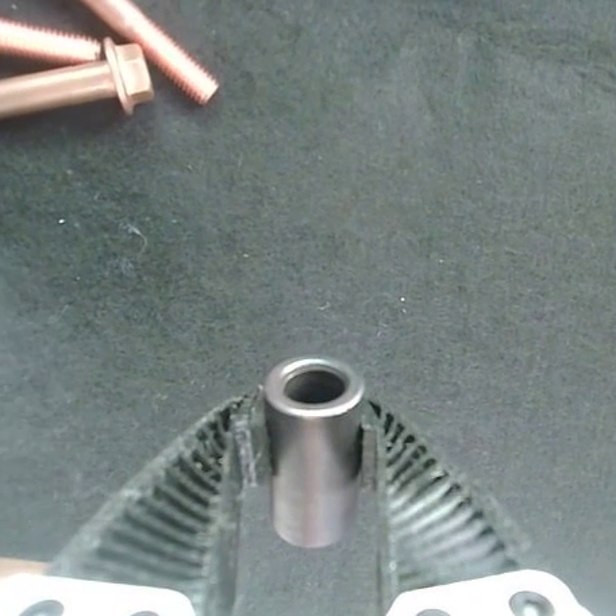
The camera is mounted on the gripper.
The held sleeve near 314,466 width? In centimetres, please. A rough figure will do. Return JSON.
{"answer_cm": 2}

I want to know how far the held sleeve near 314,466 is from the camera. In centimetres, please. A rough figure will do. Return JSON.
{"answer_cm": 12}

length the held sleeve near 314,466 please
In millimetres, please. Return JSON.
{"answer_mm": 42}

